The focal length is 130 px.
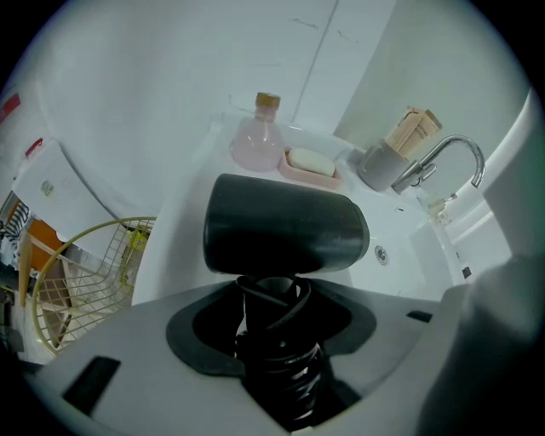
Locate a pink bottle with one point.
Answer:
(255, 140)

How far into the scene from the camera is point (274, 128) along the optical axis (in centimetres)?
16.6

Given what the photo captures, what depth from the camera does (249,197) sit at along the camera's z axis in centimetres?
7.7

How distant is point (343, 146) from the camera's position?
222mm

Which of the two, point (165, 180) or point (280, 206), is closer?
point (280, 206)

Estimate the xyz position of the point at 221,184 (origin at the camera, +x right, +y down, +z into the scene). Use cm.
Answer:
(-3.3, -2.2, 7.9)

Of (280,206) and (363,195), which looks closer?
(280,206)

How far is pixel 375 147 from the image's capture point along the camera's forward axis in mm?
189

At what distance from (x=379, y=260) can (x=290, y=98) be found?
16.89 inches

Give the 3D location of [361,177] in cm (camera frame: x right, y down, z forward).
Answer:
(18.2, -8.2, 22.7)

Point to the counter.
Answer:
(183,229)

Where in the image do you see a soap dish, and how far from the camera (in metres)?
(308, 178), 0.194 metres

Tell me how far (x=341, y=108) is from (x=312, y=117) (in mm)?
62

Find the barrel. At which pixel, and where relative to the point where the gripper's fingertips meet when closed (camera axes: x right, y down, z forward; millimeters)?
[286,237], offset (1, -42, -34)

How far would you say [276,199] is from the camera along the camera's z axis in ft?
0.261

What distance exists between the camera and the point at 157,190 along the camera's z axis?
0.366 meters

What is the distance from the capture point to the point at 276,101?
4.97 inches

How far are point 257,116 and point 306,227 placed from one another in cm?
16.3

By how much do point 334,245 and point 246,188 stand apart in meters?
0.069

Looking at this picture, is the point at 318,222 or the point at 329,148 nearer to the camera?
the point at 318,222

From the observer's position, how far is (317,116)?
0.691 feet
